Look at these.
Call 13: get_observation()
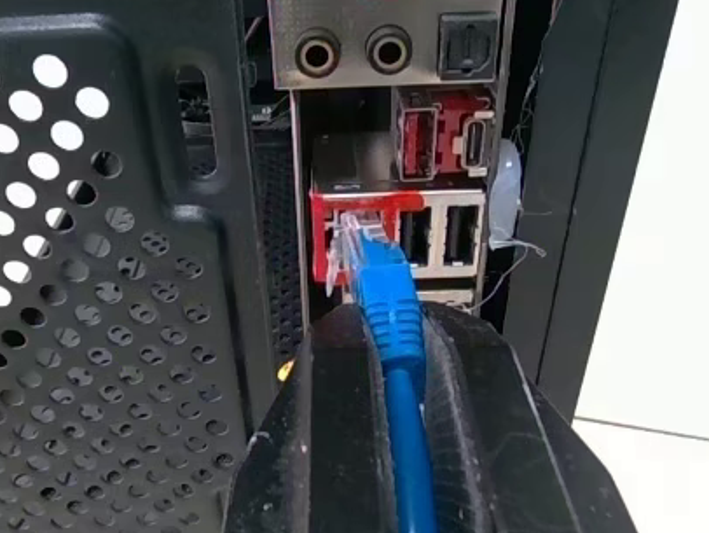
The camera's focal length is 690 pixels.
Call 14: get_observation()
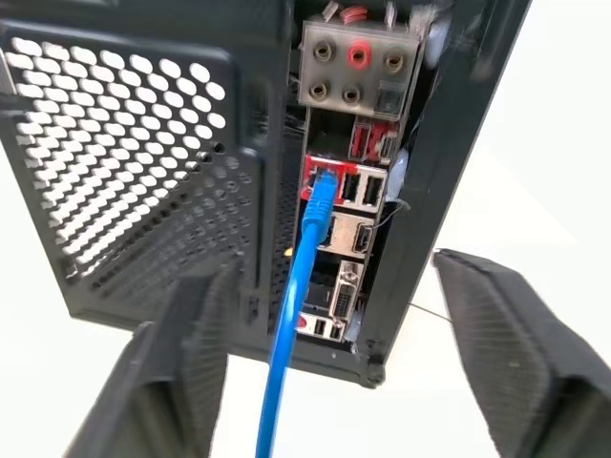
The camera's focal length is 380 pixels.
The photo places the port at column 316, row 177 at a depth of 0.146 metres.
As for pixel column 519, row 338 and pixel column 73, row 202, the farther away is pixel column 73, row 202.
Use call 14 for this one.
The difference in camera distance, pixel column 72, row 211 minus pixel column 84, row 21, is 0.050 metres.
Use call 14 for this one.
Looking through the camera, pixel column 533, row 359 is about 0.063 metres away.
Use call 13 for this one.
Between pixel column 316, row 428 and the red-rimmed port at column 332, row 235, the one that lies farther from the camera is the red-rimmed port at column 332, row 235.
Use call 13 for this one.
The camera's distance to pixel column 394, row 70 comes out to 0.112 metres.
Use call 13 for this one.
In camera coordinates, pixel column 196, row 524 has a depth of 0.171 metres.
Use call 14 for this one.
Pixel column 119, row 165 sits 0.154 metres from the camera.
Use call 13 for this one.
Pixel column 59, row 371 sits 0.137 metres from the camera.
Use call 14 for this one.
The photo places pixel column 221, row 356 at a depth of 0.080 metres.
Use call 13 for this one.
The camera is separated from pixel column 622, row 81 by 0.116 metres.
